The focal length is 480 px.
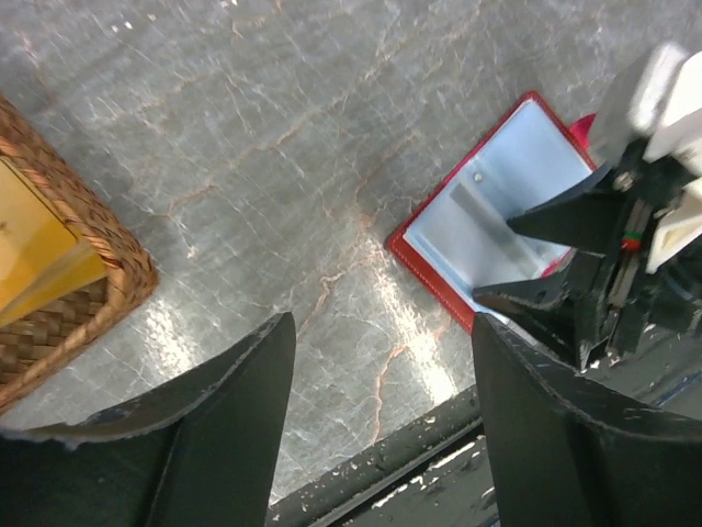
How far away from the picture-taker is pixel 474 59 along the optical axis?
1.058ft

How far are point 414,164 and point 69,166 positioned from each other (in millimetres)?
198

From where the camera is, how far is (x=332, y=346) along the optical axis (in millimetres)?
303

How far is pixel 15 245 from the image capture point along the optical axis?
0.242m

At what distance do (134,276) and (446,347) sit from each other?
19.7 cm

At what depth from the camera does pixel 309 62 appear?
29.8 cm

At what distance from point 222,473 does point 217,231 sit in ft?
0.720

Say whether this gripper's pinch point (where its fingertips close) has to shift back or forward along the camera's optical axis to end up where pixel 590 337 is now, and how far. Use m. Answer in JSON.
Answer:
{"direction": "forward", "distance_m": 0.070}

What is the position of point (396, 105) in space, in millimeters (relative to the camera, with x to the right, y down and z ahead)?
(30, -103, 311)

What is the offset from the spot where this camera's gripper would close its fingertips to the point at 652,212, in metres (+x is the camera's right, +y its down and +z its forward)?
(0.115, -0.040, 0.038)

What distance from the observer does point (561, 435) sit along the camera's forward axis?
70 millimetres

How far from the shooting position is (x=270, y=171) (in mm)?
294

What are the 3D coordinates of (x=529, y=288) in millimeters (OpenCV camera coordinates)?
(97, 13, 251)

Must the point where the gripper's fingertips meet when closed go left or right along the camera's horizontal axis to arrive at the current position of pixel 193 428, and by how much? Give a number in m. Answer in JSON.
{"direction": "left", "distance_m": 0.033}

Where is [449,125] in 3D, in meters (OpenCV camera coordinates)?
(0.067, -0.094, 0.319)

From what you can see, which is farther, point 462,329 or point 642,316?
point 462,329

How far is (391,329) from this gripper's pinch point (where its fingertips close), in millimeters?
165

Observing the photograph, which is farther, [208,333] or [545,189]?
[545,189]

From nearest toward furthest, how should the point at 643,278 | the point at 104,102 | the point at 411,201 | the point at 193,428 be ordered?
the point at 193,428
the point at 643,278
the point at 104,102
the point at 411,201

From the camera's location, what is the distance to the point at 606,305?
0.661 feet

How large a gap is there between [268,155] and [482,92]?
15.4 cm

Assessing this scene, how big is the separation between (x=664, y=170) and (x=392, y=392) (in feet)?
0.709

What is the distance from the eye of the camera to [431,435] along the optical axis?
322mm

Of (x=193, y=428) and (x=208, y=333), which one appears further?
(x=208, y=333)

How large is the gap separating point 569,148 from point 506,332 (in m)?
0.265

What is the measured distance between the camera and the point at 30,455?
44mm

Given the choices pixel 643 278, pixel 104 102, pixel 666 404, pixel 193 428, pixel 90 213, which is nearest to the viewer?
pixel 193 428
